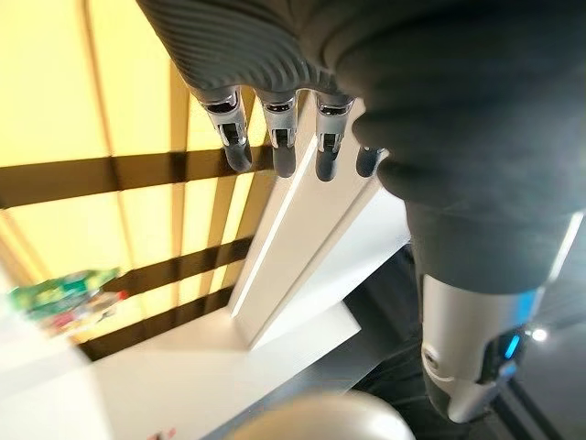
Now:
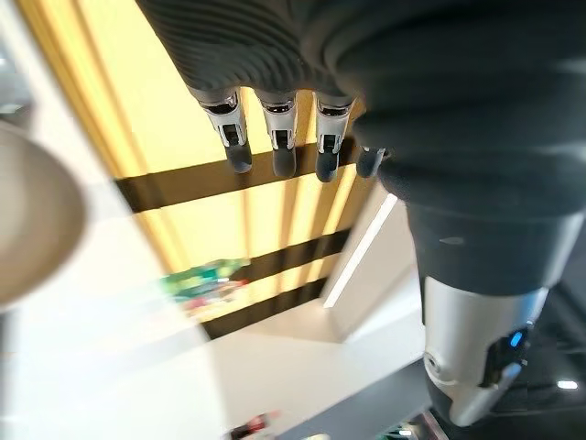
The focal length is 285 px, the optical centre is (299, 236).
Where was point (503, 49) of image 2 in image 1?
on the gripper
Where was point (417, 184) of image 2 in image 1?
on the gripper
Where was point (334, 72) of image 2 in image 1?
on the gripper
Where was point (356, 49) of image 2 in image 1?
on the gripper
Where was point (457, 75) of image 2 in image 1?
on the gripper
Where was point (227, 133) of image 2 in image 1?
on the gripper
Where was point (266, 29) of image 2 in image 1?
on the gripper
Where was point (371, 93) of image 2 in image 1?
on the gripper
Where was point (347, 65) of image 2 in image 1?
on the gripper
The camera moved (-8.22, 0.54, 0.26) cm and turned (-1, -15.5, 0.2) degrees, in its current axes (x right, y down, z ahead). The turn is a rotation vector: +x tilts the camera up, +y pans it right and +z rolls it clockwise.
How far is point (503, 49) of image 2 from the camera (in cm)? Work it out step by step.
In image 1: it moves with the camera, so can't triangulate
Depth by eye ≈ 4.7 cm
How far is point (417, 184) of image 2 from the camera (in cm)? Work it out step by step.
In image 1: it moves with the camera, so can't triangulate
Depth by eye ≈ 7.0 cm
